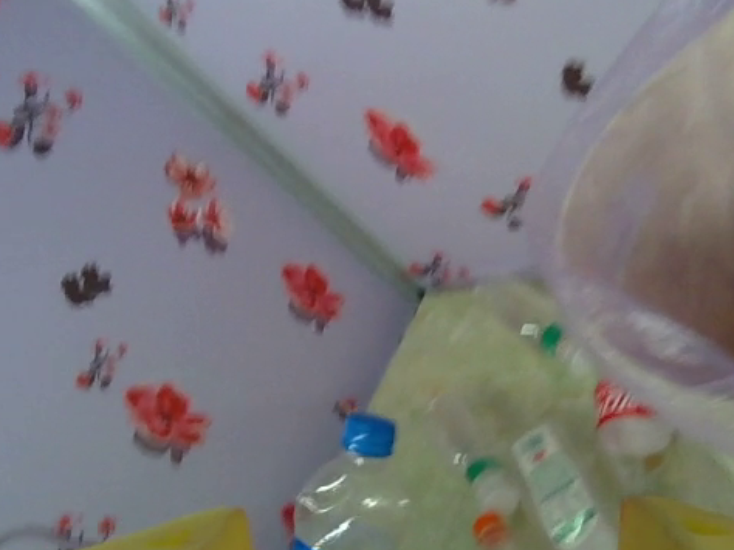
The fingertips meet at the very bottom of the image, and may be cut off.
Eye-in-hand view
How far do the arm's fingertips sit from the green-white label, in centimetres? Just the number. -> 43.5
